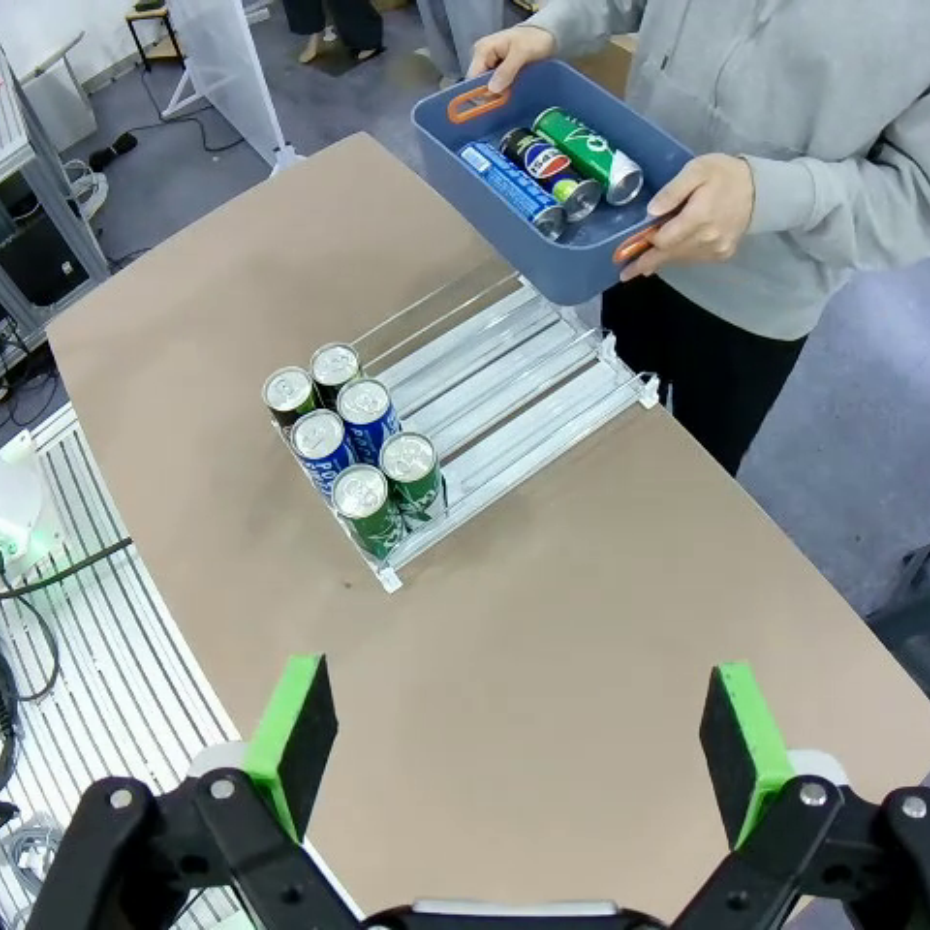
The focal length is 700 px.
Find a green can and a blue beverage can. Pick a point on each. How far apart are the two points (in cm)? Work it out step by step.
Green can: at (591, 154), depth ≈ 65.6 cm
Blue beverage can: at (363, 402), depth ≈ 64.6 cm
Difference in the image plane ≈ 34.2 cm
Depth difference = 65.6 - 64.6 = 1.0 cm
Total distance = √(difference in the image plane² + depth difference²) = √(34.2² + 1.0²) = 34.2 cm
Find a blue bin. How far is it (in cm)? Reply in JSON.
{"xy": [578, 266], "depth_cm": 59.6}
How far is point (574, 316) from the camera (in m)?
0.84
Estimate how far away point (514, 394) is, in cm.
80.3
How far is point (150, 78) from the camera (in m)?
2.54
